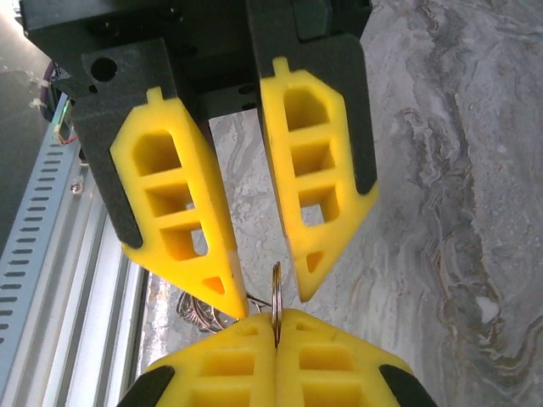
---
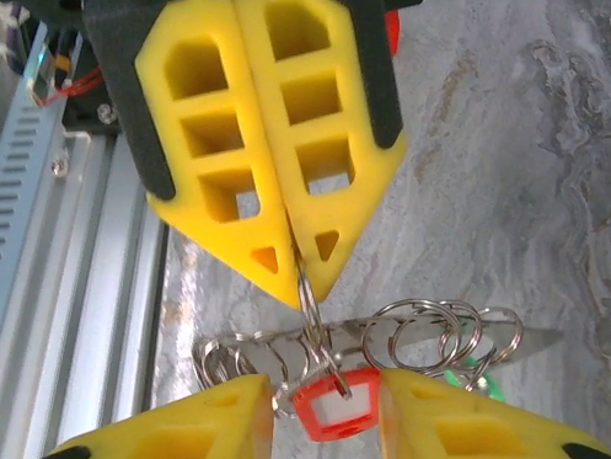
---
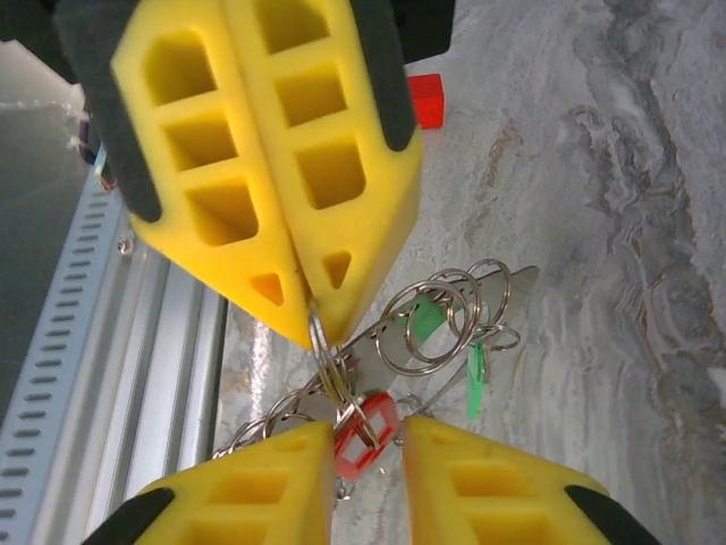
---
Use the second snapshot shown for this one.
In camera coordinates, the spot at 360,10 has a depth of 8.3cm.
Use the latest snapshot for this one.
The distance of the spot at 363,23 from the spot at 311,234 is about 3.4cm.
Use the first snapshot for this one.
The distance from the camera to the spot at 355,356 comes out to 6.6cm.
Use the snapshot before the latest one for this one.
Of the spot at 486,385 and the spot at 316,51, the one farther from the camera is the spot at 486,385.
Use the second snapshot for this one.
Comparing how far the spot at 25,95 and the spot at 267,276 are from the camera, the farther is the spot at 25,95.
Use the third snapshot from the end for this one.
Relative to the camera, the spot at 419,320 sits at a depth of 27.5cm.
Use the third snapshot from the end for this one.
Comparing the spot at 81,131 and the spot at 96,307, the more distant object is the spot at 96,307.
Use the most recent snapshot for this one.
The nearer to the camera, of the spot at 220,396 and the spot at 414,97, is the spot at 220,396.
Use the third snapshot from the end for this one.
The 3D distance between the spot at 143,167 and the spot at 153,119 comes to 1.3cm.
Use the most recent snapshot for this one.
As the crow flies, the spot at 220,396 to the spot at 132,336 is 8.1cm.
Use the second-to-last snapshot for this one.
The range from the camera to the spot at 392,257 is 29.7cm.
